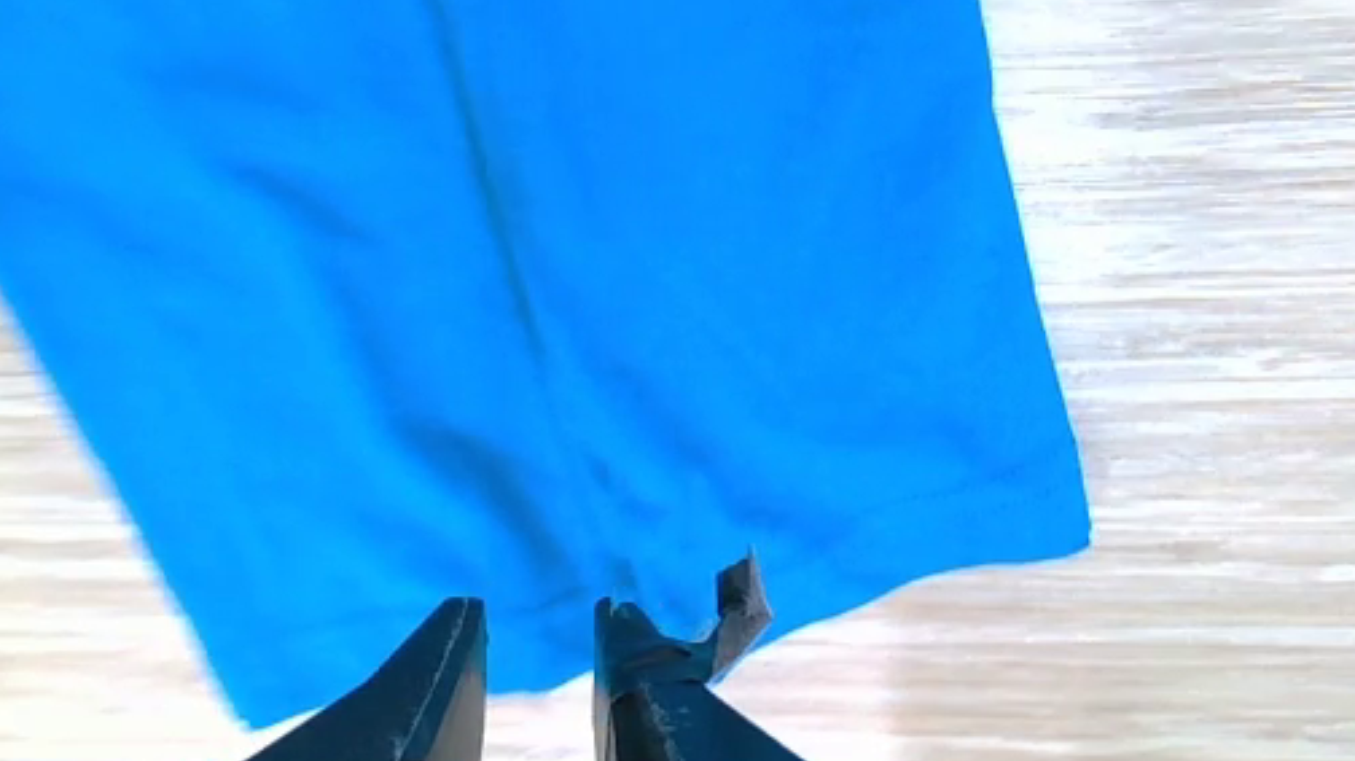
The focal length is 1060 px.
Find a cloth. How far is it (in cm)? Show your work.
Position in the image: (517, 232)
Edge pixels: (7, 303), (990, 92)
Size in pixels = sqrt((990 - 7)^2 + (303 - 92)^2) = 1005 px
Physical size: about 21.6 cm
Depth = focal length * physical size / size in pixels = 1060 * 21.6 / 1005 = 22.8 cm
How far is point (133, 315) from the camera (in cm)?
23.8
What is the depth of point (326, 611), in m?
0.266
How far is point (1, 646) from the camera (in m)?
0.286
